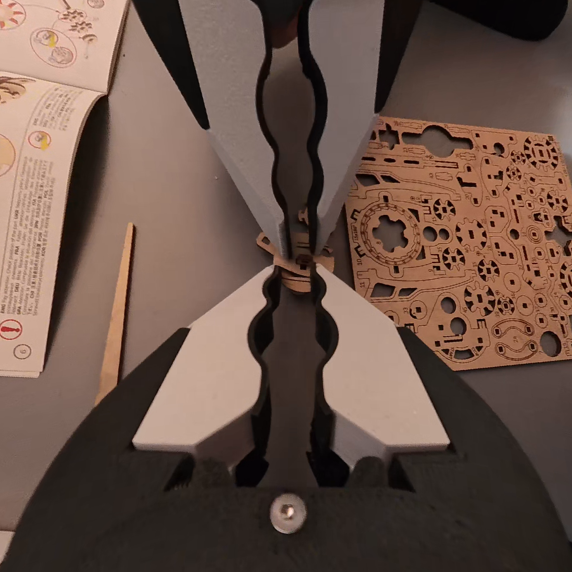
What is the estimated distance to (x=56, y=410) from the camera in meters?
0.137

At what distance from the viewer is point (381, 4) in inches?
4.00

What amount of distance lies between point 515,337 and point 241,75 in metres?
0.201

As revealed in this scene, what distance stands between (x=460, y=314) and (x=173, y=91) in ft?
0.690

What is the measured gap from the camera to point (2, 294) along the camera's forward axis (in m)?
0.138

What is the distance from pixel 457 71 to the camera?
0.232 meters

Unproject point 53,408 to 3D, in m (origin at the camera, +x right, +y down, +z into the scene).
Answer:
(-0.100, 0.053, 0.137)

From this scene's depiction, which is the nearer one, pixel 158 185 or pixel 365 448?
pixel 365 448

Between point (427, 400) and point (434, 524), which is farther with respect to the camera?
point (427, 400)

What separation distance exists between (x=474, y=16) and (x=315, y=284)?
0.281 meters

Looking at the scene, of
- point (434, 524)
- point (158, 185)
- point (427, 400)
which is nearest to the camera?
point (434, 524)

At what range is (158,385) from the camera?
7.8cm

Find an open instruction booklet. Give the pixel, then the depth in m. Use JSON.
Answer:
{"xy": [6, 164], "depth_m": 0.143}

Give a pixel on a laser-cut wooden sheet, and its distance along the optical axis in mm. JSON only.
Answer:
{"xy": [483, 245], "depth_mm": 196}

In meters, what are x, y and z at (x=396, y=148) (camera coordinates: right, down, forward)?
(0.072, -0.088, 0.202)

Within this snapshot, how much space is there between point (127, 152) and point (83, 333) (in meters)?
0.096

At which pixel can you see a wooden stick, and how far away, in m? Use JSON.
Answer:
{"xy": [120, 306], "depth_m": 0.149}

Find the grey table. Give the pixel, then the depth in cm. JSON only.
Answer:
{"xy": [175, 173], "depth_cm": 17.3}

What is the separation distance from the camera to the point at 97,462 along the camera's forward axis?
6.2cm

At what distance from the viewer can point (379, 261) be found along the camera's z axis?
0.591 feet

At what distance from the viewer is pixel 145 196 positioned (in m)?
0.167
